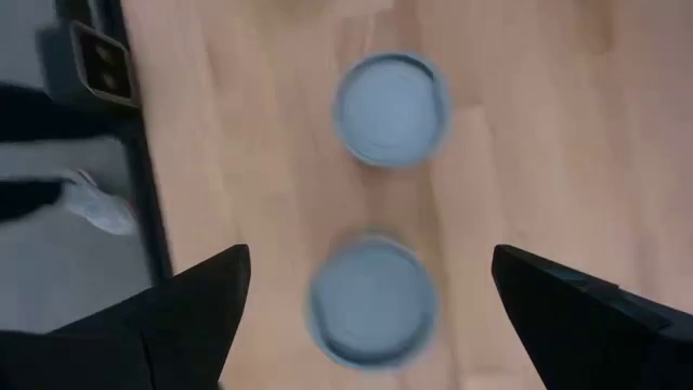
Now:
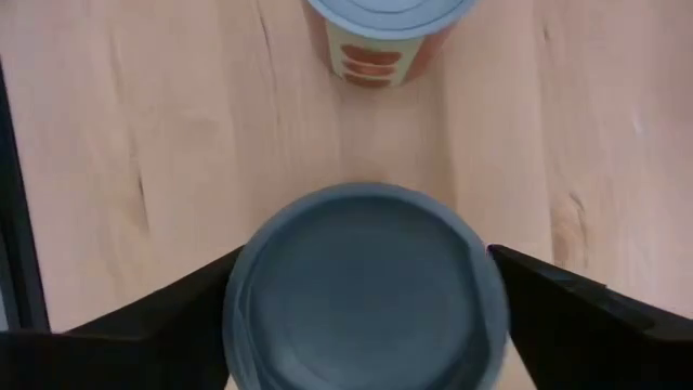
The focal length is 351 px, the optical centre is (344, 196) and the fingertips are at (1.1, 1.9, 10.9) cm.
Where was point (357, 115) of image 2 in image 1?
[374, 189]
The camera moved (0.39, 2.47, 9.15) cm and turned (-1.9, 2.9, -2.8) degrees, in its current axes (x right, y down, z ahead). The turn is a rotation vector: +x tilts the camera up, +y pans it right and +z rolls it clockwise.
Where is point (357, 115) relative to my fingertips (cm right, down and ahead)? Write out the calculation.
In image 1: (374, 189)
Lens distortion: small
Corrected for the turn = (374, 189) rotated by (1.9, -2.9, 2.8) degrees = (357, 178)
Parallax in y = 178 − 115 = 63 px
Pixels from centre = 178 − 196 = -18 px
Depth = (focal length × move down − pixels from centre × move ahead) / parallax = (351 × 2.47 − (-18) × 9.15) / 63 = (866.97 − (-164.7)) / 63 = 1031.67 / 63 = 16.4 cm
Right of the camera = (x − centre x) × depth / focal length = (357 − 344) × 16.4 / 351 = 0.6 cm
Down from the camera = (y − centre y) × depth / focal length = (115 − 196) × 16.4 / 351 = -3.8 cm
From the fingertips = (right, down, depth) − fingertips = (0.6, -3.8, 16.4) − (1.1, 1.9, 10.9) = (-0.5, -5.7, 5.5) cm
Between the fingers? no
